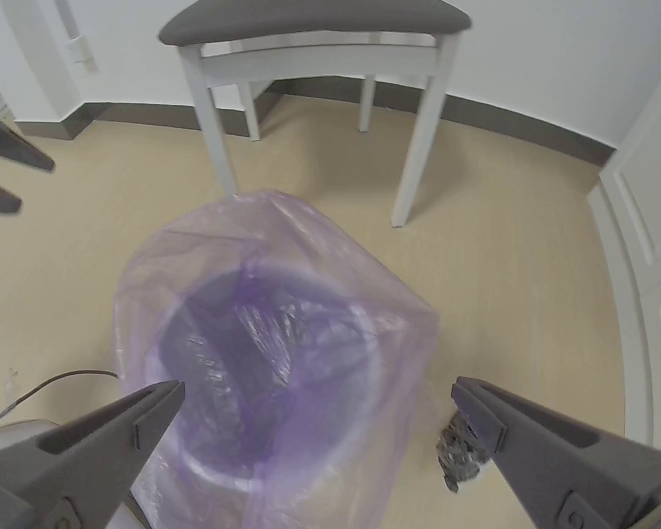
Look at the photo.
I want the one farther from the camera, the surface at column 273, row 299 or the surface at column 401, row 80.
The surface at column 401, row 80.
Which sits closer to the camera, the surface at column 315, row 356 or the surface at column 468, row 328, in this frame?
The surface at column 315, row 356.
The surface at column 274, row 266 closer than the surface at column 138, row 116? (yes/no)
Yes.
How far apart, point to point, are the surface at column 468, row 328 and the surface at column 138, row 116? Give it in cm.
Around 119.4 centimetres.
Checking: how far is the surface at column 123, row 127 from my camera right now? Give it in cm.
Around 85.9 centimetres.
